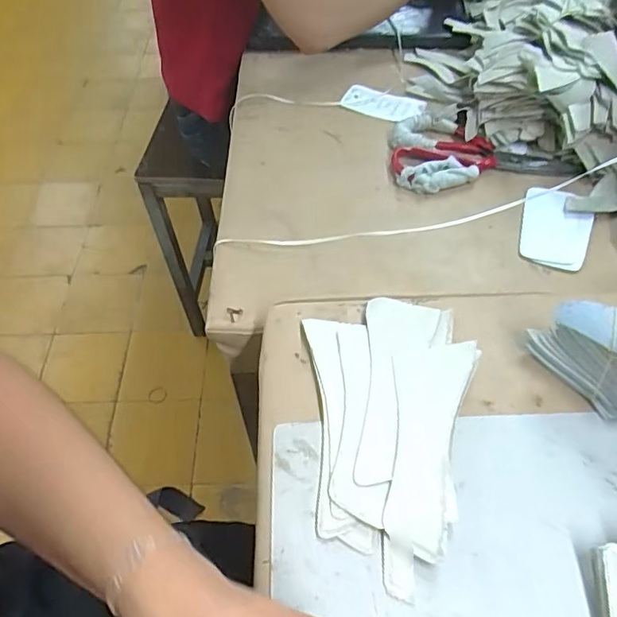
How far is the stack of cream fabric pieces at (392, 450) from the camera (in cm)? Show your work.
Edge pixels: (388, 298), (411, 603)
True span ≈ 22.0 cm
Span in the image = sqrt((411 - 388)^2 + (603 - 298)^2) = 306 px
Focal length ≈ 540 px
Distance from the camera = focal length * true span / span in the image = 540 * 22.0 / 306 = 38.8 cm
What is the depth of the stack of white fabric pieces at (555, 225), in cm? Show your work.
Edge pixels: (564, 191), (547, 267)
True span ≈ 7.8 cm
Span in the image = sqrt((564 - 547)^2 + (267 - 191)^2) = 78 px
Distance from the camera = focal length * true span / span in the image = 540 * 7.8 / 78 = 54.0 cm
